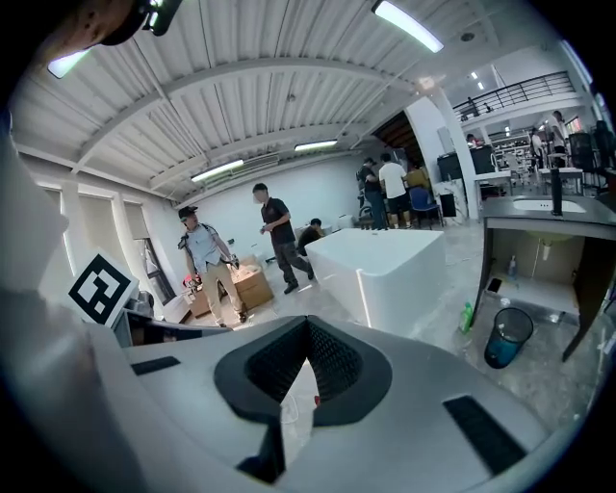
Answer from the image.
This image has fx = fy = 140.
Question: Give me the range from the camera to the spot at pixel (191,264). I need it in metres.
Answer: about 1.562 metres

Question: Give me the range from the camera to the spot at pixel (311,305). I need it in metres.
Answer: about 1.642 metres

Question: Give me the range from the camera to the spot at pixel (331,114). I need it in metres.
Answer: about 2.559 metres

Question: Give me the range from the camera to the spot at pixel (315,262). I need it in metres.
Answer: about 1.839 metres

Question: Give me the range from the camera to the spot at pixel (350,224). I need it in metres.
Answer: about 4.770 metres

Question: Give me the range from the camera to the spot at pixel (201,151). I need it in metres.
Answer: about 2.111 metres

